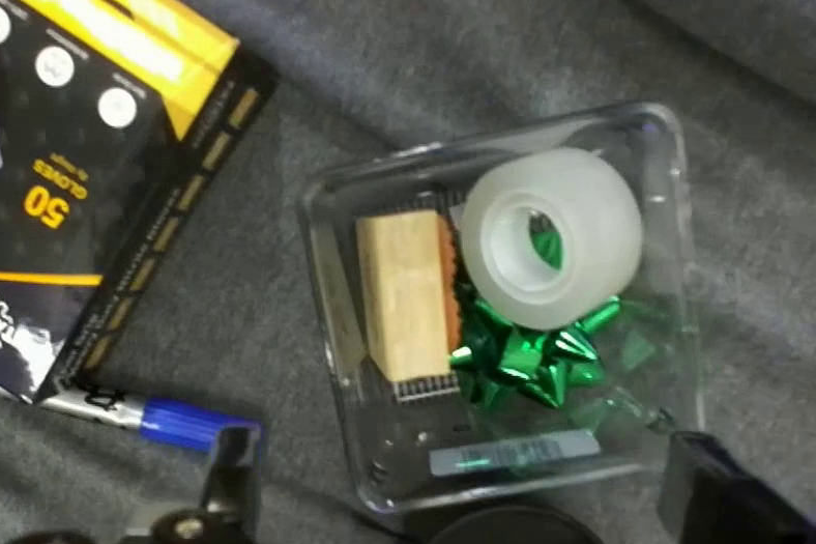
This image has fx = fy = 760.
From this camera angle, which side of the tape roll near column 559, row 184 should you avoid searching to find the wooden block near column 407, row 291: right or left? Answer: Right
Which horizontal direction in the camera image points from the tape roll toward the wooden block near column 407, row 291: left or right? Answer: Left
